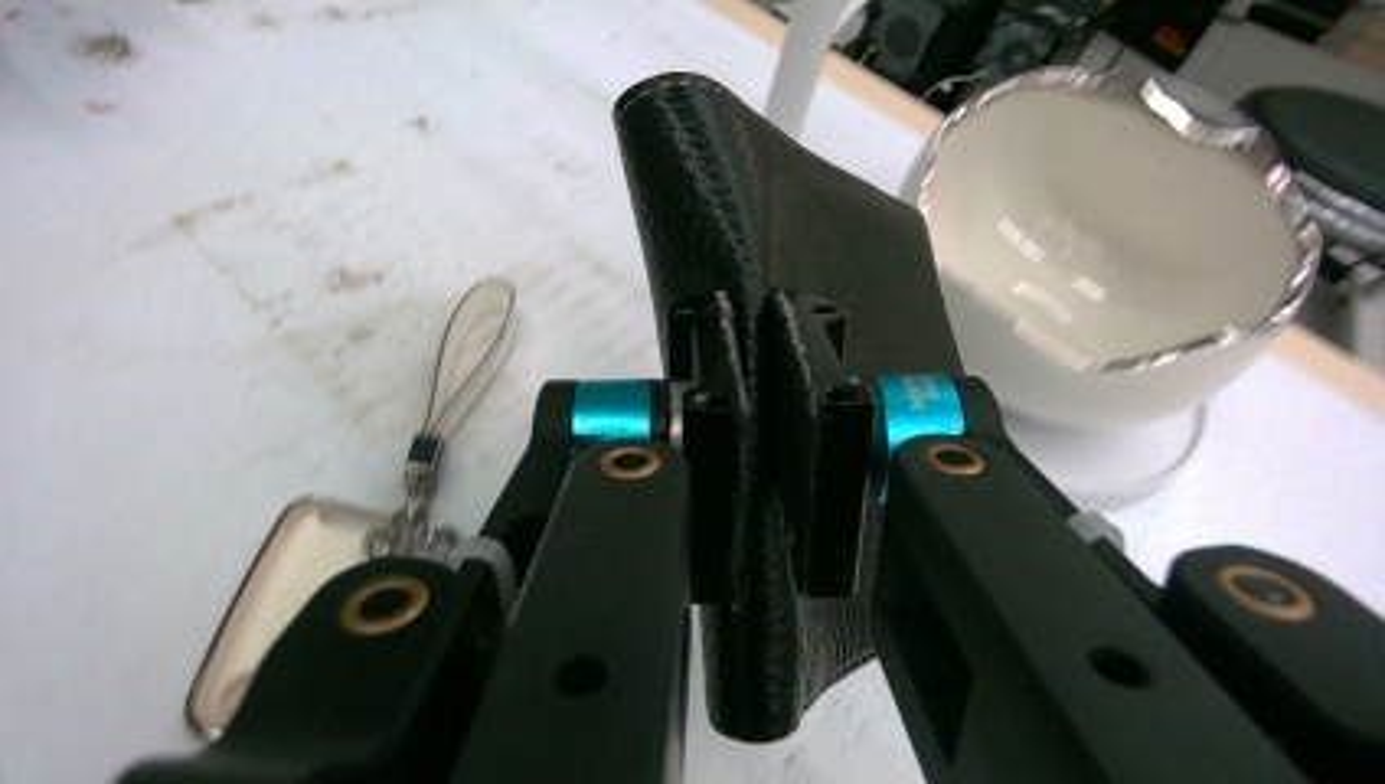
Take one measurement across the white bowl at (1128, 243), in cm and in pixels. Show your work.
Physical size ~ 13.4 cm
Edges: (1060, 70), (1180, 409)
Size in pixels = sqrt((1180 - 1060)**2 + (409 - 70)**2) = 360 px
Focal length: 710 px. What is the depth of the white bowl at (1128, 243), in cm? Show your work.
Depth = focal length * physical size / size in pixels = 710 * 13.4 / 360 = 26.4 cm
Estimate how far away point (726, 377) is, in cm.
9.7
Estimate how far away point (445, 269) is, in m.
0.290
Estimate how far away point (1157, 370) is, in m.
0.218
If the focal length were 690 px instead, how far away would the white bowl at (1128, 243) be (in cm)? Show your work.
Depth = focal length * physical size / size in pixels = 690 * 13.4 / 360 = 25.7 cm
